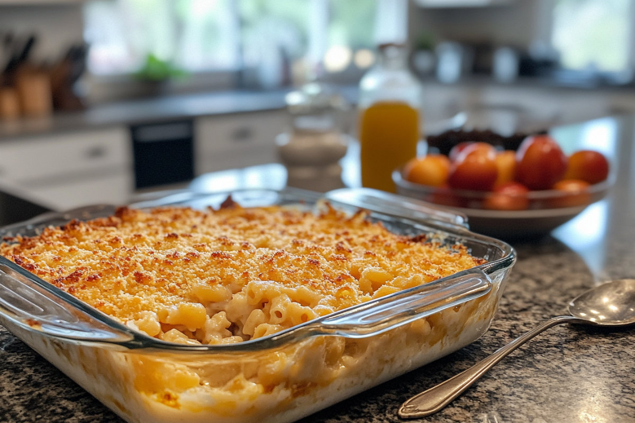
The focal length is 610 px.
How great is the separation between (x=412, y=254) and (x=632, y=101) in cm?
371

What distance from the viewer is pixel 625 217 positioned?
1286mm

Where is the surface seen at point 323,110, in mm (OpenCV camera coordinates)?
(16, -260, 1572)

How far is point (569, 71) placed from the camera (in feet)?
14.9

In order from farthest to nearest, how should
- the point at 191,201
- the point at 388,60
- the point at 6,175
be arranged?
the point at 6,175 → the point at 388,60 → the point at 191,201

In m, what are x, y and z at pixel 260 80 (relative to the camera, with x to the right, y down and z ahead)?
(-0.41, -0.95, 4.44)

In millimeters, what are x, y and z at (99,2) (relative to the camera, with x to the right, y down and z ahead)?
(-1351, -1299, 3781)

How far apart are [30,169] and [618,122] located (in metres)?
2.53

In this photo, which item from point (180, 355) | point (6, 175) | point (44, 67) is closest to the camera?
point (180, 355)

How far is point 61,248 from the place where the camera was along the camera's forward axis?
73 cm

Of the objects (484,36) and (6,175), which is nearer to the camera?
(6,175)

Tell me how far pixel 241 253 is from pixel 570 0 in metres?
4.75

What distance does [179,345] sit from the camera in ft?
1.46

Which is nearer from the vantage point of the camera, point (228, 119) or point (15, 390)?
point (15, 390)

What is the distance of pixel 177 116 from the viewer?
10.1 ft

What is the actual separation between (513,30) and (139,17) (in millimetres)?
3021

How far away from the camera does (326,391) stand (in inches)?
21.0

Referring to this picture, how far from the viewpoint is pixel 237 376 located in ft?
1.57

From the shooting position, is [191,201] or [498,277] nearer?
[498,277]

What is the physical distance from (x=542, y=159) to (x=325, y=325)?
757 mm

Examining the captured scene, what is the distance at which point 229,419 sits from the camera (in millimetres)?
483

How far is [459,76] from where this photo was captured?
498cm

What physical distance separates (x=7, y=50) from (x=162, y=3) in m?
1.12
